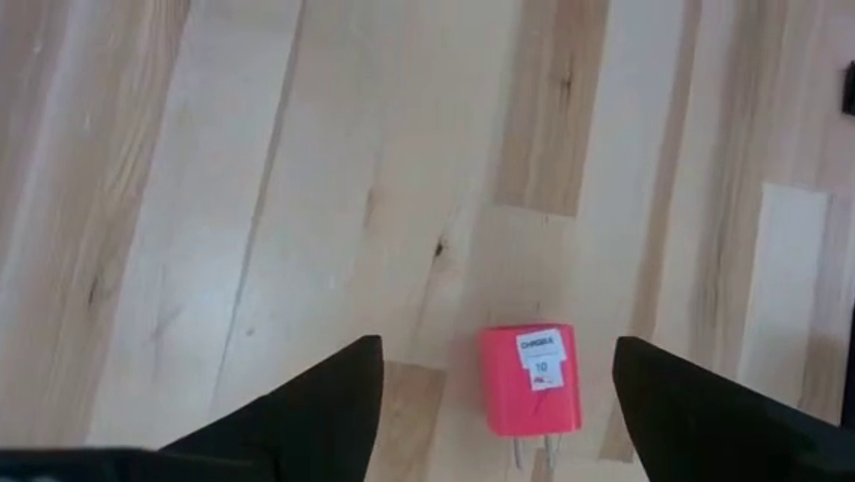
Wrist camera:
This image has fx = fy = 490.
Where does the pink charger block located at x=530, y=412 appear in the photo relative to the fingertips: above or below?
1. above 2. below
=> 2.
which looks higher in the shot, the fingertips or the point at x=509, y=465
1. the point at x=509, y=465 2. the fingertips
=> 2.
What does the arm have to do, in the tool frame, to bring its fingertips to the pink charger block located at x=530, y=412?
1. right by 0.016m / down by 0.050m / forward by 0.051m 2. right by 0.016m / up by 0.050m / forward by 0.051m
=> 1.
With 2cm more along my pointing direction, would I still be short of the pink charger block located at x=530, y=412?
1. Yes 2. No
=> 1.
